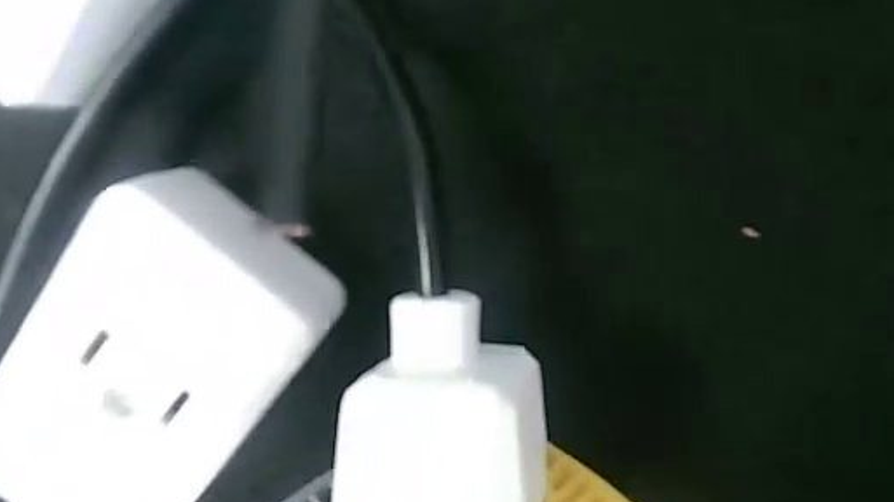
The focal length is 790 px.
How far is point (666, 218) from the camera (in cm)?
10.9
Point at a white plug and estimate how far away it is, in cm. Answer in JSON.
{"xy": [176, 314], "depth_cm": 9.4}
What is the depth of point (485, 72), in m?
0.105
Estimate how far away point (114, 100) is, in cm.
10.3
